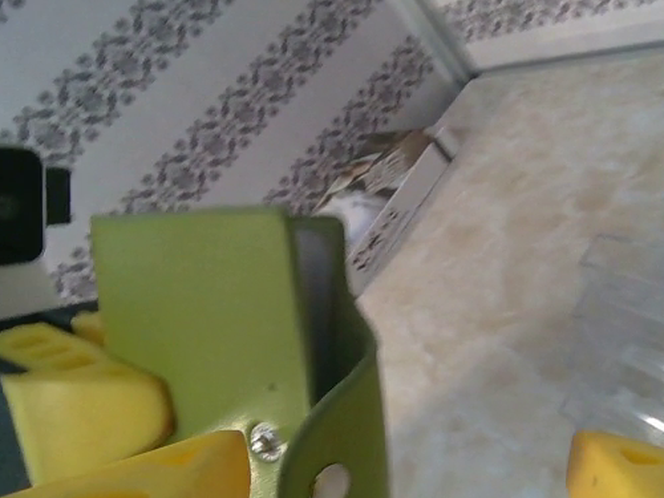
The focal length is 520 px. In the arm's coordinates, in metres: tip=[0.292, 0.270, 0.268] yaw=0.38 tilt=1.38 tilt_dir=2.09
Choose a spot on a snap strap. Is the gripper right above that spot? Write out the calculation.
Snap strap: pixel (330, 474)
Spot straight below the gripper: below the image
Error right in the image ≈ -0.027 m
Error up in the image ≈ 0.009 m
Image right, in the arm's axes = (cos(yaw), sin(yaw)) = (cos(0.38), sin(0.38)) = (0.929, 0.371)
Image up, in the arm's axes = (-sin(yaw), cos(yaw)) = (-0.371, 0.929)
Move = error right * image right + error up * image up = -0.027 * (0.929, 0.371) + 0.009 * (-0.371, 0.929) = (-0.028, -0.002) m
Goal = tip + move = (0.292, 0.270) + (-0.028, -0.002) = (0.264, 0.268) m
Length of the move = sqrt((-0.028)^2 + (-0.002)^2) = 0.028 m
Lined up (within 0.02 m)? 0.028 >= 0.02, so no
